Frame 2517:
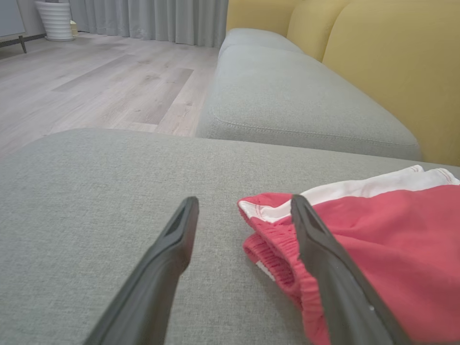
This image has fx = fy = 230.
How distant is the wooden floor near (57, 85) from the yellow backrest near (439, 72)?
1923 millimetres
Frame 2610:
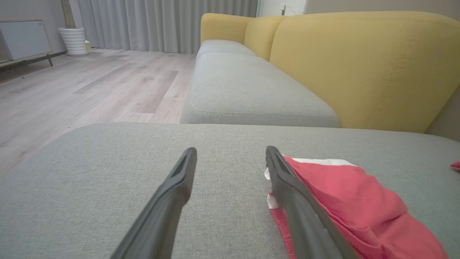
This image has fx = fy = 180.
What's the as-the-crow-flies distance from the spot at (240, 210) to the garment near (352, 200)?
119 millimetres
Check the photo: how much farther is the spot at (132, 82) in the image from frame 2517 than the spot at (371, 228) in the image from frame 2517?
1563 millimetres
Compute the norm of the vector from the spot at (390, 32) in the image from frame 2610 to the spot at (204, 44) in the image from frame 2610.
1879 millimetres
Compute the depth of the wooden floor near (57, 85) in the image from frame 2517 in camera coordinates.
1529 millimetres
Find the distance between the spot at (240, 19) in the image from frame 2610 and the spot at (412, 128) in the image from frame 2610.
2511 millimetres
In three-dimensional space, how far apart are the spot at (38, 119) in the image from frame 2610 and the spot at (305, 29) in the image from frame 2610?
1672 millimetres
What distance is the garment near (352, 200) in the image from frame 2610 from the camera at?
176 millimetres
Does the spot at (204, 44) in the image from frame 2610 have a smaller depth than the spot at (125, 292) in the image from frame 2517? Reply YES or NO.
NO
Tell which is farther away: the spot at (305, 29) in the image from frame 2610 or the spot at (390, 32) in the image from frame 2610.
The spot at (305, 29) in the image from frame 2610
